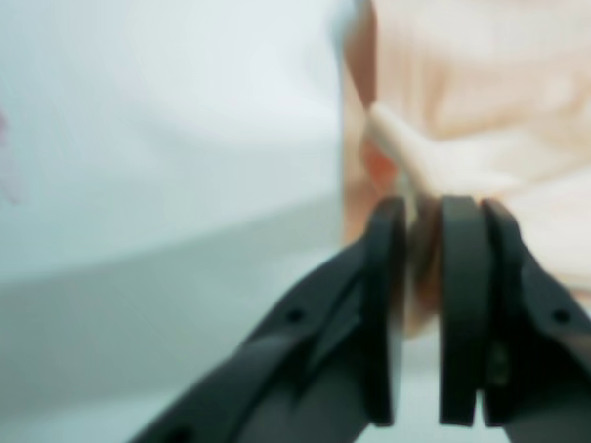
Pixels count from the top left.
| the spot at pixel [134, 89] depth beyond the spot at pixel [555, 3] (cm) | 7.2 |
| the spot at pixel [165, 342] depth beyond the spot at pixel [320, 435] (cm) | 19.2 |
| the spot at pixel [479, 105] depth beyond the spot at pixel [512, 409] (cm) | 13.6 |
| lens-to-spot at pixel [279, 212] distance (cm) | 27.3 |
